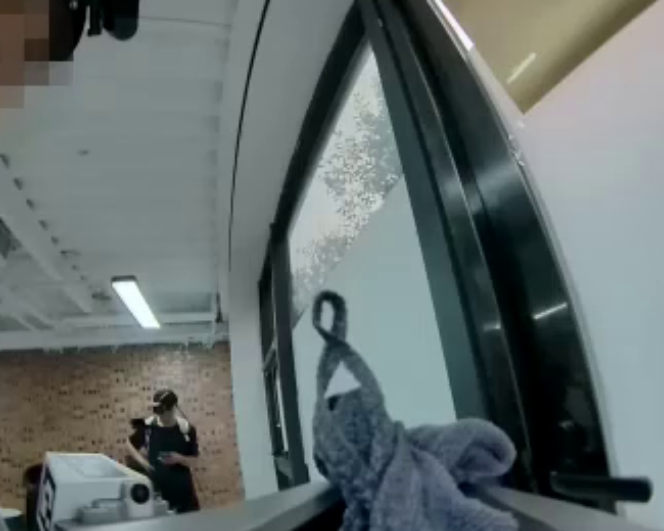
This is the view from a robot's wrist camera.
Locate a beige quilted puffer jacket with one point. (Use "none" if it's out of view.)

none

